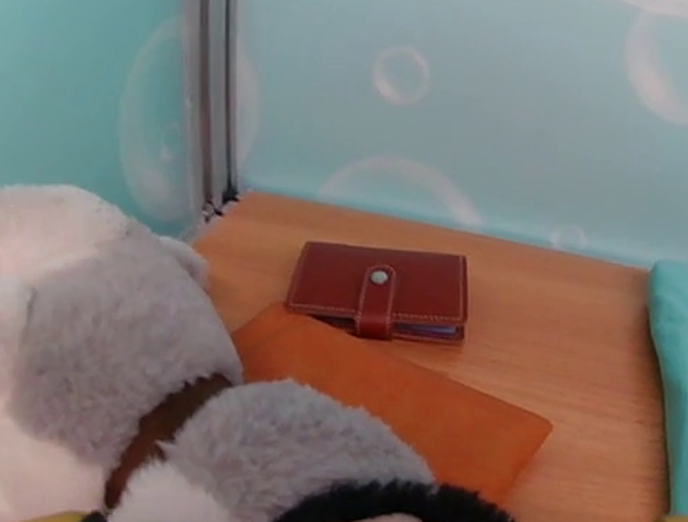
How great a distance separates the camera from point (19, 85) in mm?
323

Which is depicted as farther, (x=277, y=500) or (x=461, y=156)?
(x=461, y=156)

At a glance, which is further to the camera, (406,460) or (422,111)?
(422,111)

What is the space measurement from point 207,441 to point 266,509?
0.091 ft

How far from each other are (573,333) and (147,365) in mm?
270

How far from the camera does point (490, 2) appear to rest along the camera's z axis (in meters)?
0.428

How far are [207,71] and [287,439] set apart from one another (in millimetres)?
409

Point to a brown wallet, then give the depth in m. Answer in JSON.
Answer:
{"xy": [378, 291], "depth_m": 0.359}

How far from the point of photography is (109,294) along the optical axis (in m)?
0.199

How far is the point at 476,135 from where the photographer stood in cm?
48.2

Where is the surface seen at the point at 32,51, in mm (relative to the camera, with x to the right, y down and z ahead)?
(-196, -130, 326)

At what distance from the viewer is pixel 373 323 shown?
342mm

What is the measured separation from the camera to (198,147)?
526mm

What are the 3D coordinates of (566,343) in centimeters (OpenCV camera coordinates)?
(13.4, 5.0, 35.1)

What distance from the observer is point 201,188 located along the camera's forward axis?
54.2cm

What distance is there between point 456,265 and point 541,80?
0.176m

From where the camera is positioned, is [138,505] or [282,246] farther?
[282,246]

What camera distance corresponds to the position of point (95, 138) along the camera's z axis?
1.327 feet
